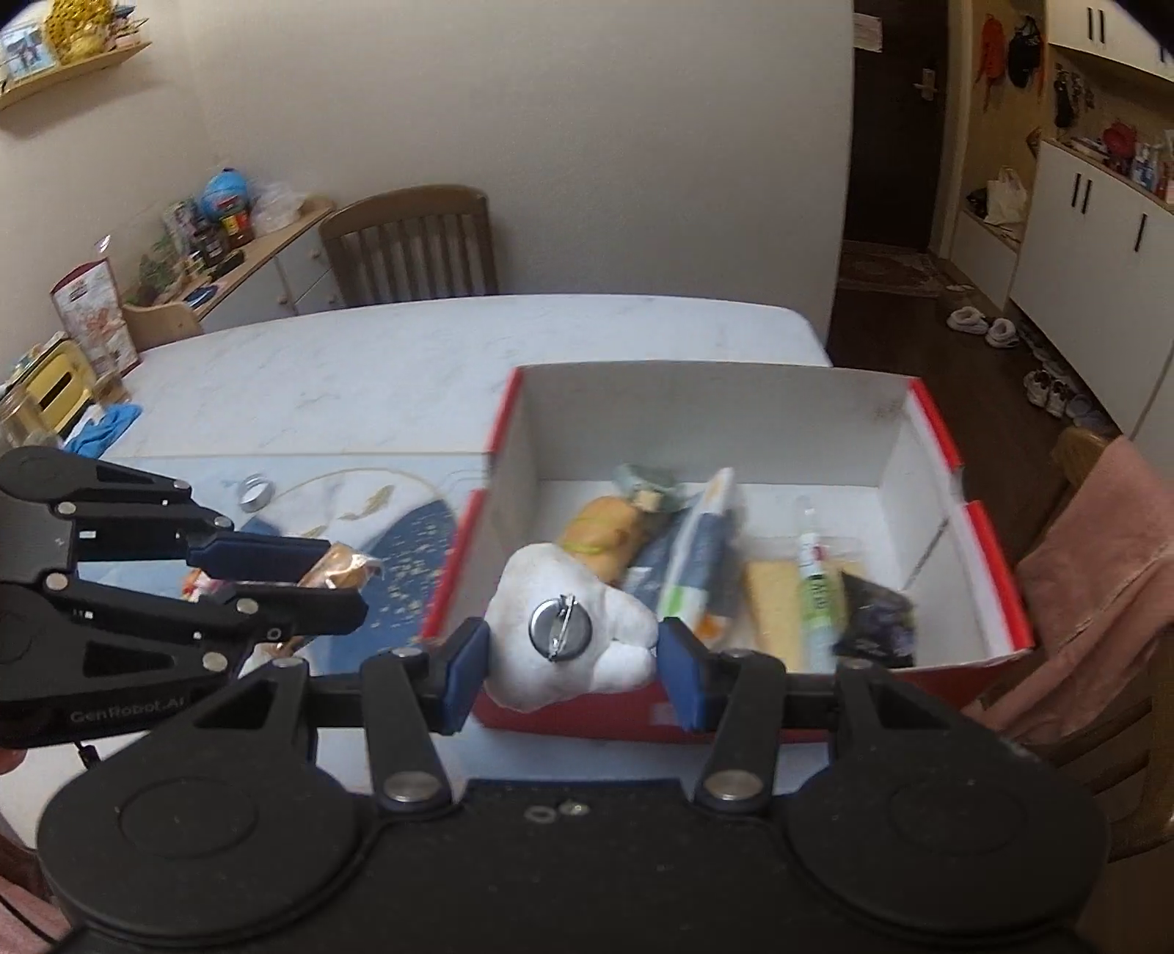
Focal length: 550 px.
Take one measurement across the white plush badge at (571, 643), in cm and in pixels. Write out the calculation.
Real size ≈ 4.0 cm
Opposite edges: (571, 556), (571, 698)
Size in pixels = 698 - 556 = 142 px
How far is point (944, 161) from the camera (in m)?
1.989
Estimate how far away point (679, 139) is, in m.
1.036
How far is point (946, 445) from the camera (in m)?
0.274
